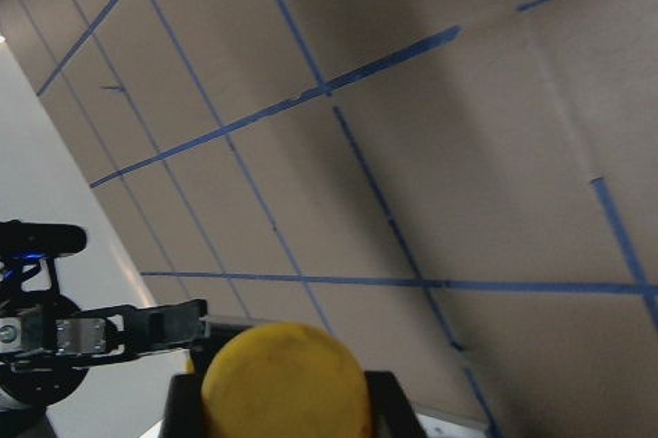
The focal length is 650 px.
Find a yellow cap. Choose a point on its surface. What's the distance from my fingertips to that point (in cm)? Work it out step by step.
Where the fingertips would meet: at (282, 412), depth ≈ 16.0 cm
Yellow cap: at (287, 413), depth ≈ 13.6 cm
Forward = object depth − fingertip depth = 13.6 − 16.0 = -2.4 cm
Right of the fingertips ≈ -0.1 cm
Down from the fingertips ≈ -0.8 cm
Straight-line distance = √(forward² + right² + down²) = √((-2.4)² + (-0.1)² + (-0.8)²) = 2.5 cm
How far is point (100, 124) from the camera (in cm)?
123.6
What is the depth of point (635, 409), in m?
0.559
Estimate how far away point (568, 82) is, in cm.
45.8
